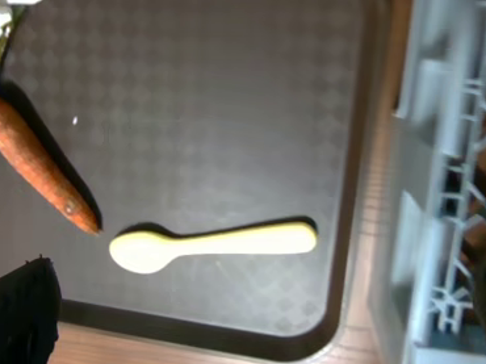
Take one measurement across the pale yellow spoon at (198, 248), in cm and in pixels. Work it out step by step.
Actual size ≈ 15.8 cm
Edge pixels: (111, 254), (315, 241)
Apparent size = √((315 - 111)² + (254 - 241)²) = 204 px
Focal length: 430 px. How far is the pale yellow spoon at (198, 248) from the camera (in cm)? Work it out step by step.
Depth = focal length × actual size / apparent size = 430 × 15.8 / 204 = 33.3 cm
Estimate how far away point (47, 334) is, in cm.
9.3
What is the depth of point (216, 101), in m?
0.295
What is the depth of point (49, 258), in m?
0.347
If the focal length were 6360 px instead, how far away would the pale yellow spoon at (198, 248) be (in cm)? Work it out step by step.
Depth = focal length × actual size / apparent size = 6360 × 15.8 / 204 = 492.6 cm
